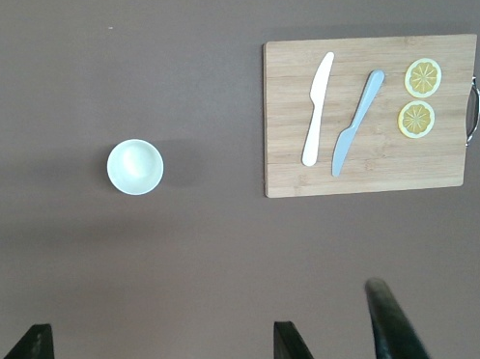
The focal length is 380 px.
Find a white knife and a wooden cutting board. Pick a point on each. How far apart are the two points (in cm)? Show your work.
White knife: pixel (319, 84), depth ≈ 56.6 cm
Wooden cutting board: pixel (385, 160), depth ≈ 59.7 cm
Offset in the image plane ≈ 16.4 cm
Depth offset = 59.7 - 56.6 = 3.1 cm
Distance = sqrt(offset in the image plane^2 + depth offset^2) = sqrt(16.4^2 + 3.1^2) = 16.7 cm
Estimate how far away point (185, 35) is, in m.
0.556
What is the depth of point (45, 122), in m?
0.569
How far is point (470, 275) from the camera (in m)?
0.655
